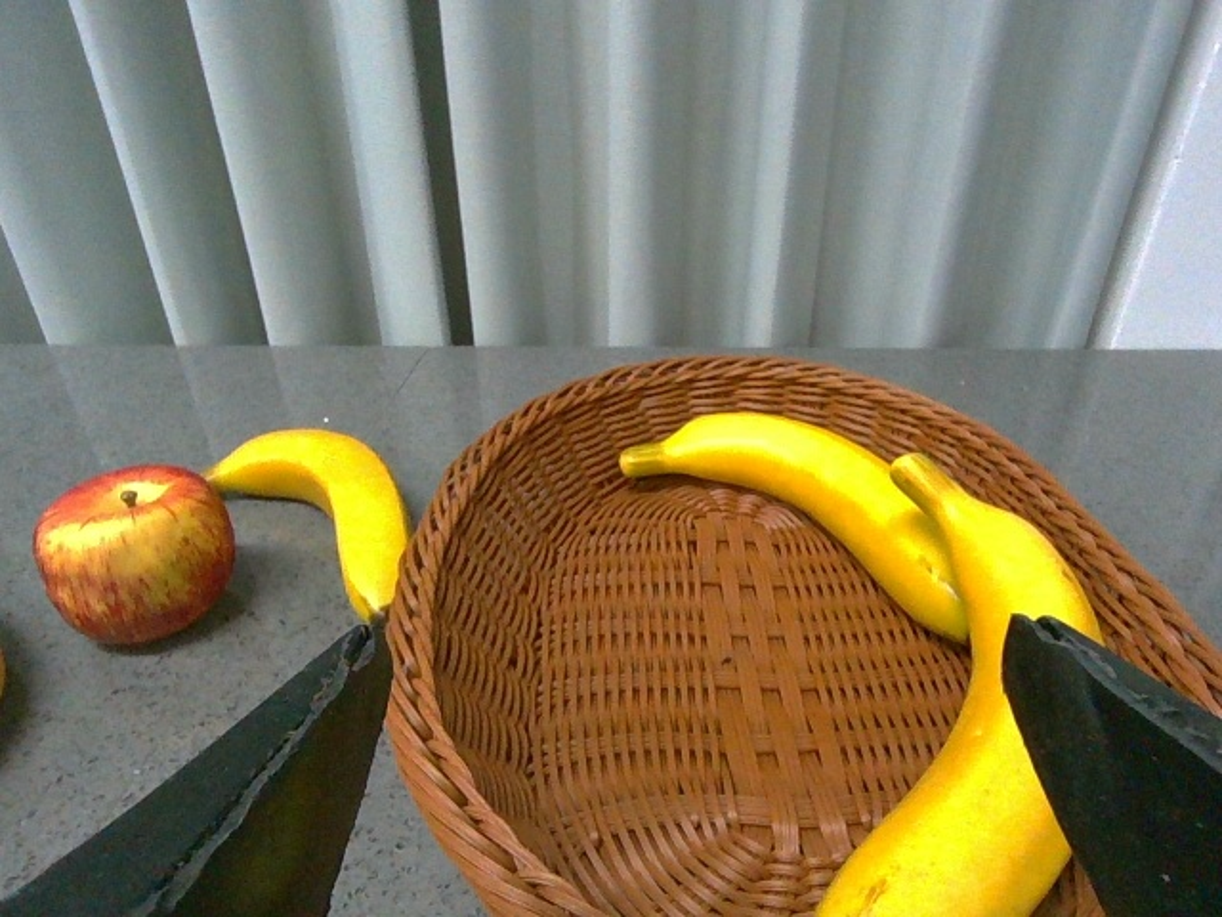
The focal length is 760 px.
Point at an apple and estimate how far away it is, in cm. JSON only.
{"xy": [134, 549], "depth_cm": 30.3}
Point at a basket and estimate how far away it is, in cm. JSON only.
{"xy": [663, 702], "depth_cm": 28.1}
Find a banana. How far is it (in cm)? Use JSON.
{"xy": [329, 469], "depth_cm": 39.0}
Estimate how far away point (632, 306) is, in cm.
62.3
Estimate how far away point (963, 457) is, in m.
0.35
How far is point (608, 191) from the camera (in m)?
0.58
